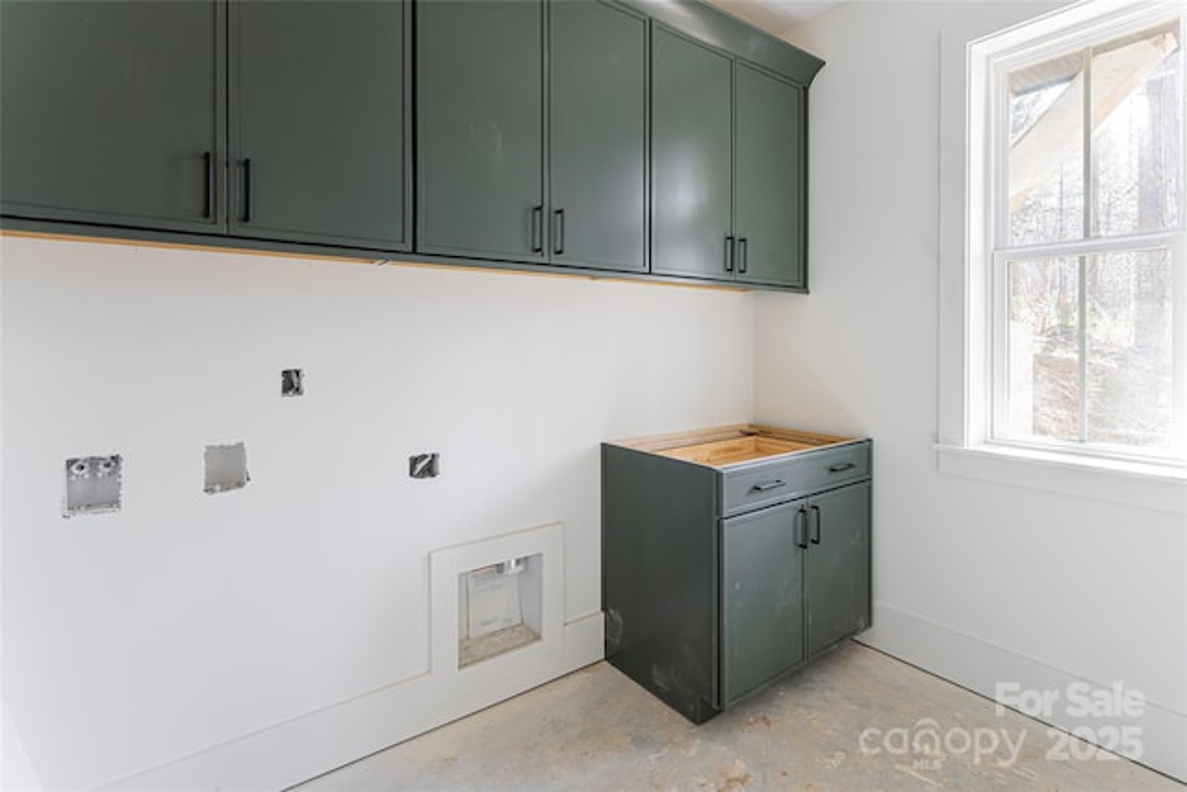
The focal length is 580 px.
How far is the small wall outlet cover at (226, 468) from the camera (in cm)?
163.3
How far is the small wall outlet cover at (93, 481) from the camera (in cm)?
146.4
